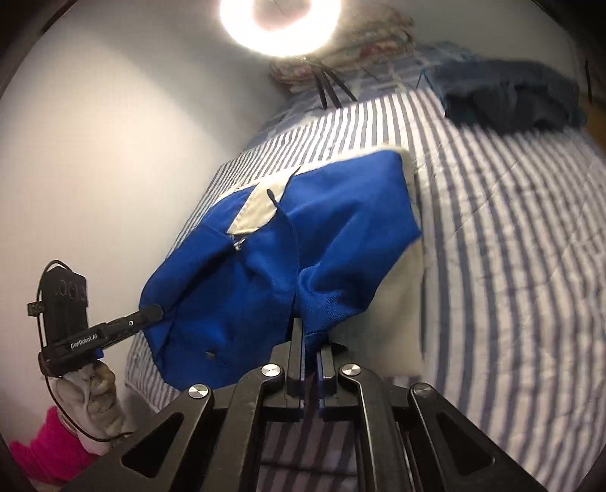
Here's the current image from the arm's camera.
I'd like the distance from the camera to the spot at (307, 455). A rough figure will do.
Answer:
14cm
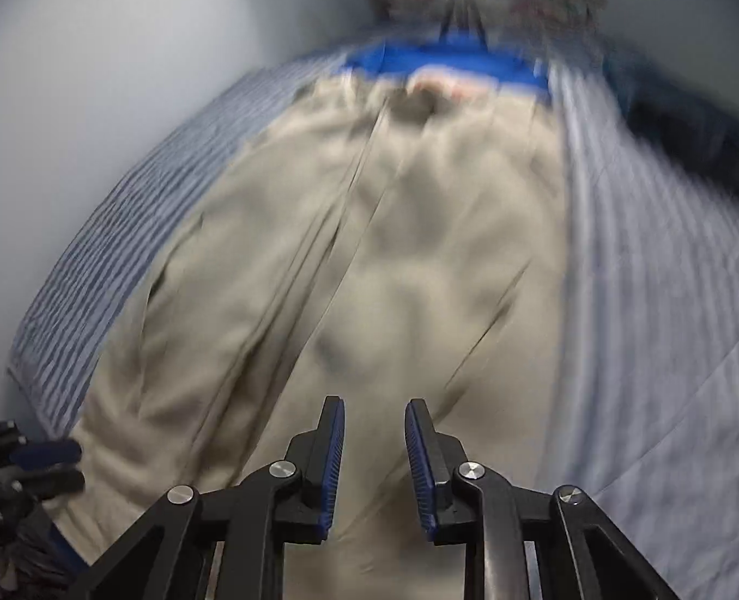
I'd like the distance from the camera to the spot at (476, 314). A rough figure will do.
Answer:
15cm
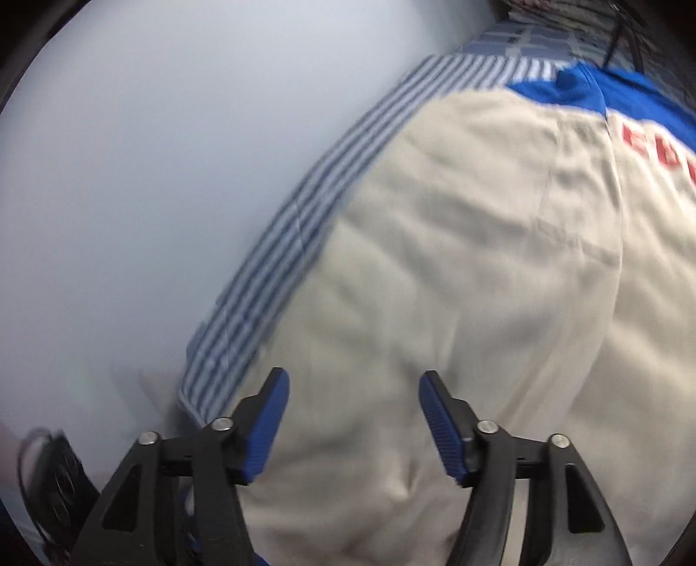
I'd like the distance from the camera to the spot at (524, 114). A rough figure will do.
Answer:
19cm
